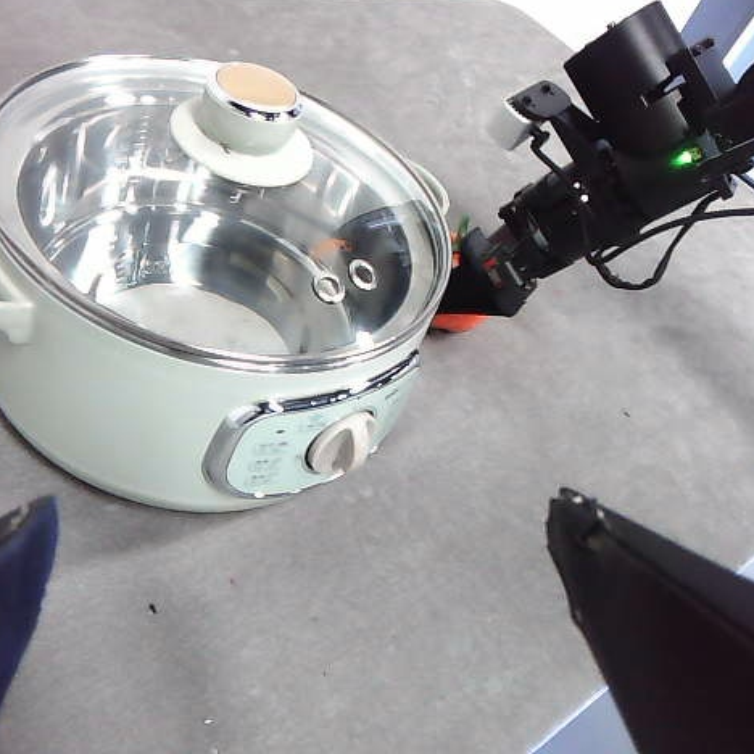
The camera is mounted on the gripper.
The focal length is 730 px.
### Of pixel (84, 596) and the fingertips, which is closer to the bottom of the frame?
Pixel (84, 596)

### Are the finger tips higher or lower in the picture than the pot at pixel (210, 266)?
Lower

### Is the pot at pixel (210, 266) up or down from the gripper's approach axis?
down

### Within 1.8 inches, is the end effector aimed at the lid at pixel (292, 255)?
Yes

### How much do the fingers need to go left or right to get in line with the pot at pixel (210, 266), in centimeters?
left: 6.6

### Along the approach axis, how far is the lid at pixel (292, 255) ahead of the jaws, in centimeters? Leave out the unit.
35.1

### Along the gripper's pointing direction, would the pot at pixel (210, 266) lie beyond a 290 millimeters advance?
Yes

